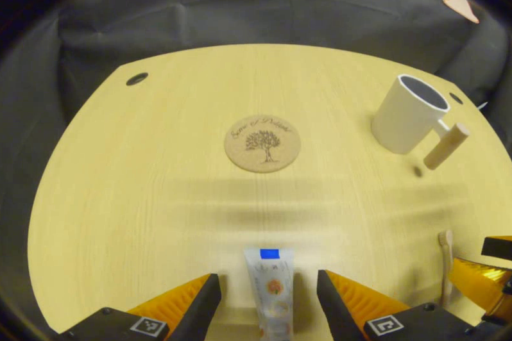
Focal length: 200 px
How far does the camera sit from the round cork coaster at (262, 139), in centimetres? 24.1 cm
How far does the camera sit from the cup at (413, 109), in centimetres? 18.6 cm
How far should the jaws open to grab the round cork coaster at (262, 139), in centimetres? 9.0 cm
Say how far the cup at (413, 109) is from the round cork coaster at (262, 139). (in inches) 7.6 in
